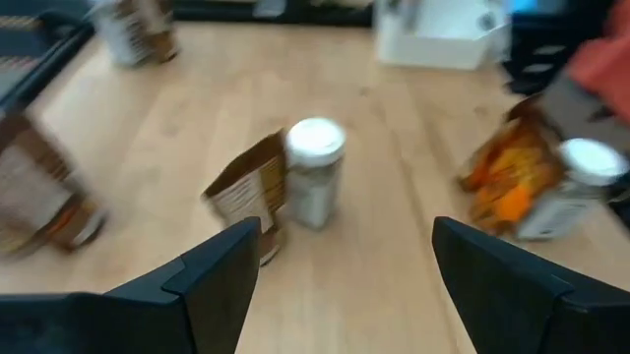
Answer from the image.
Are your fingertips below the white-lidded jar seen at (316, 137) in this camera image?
Yes.
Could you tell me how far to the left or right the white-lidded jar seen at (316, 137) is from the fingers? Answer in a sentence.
The lateral shift required before the jaws line up with the white-lidded jar seen at (316, 137) is 0.5 in to the left.
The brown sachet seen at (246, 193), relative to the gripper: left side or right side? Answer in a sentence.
The brown sachet seen at (246, 193) lies to the gripper's left.
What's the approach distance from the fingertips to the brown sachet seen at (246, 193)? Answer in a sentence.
Looking down the gripper's axis, the fingertips are behind the brown sachet seen at (246, 193) by 4.7 in.
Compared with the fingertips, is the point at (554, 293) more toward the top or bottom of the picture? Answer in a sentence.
The point at (554, 293) is nearer the bottom of the picture than the fingertips.
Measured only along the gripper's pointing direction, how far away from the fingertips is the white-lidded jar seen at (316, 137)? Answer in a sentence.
In the gripper's forward direction, the gap from the tips to the white-lidded jar seen at (316, 137) measures 6.1 in.
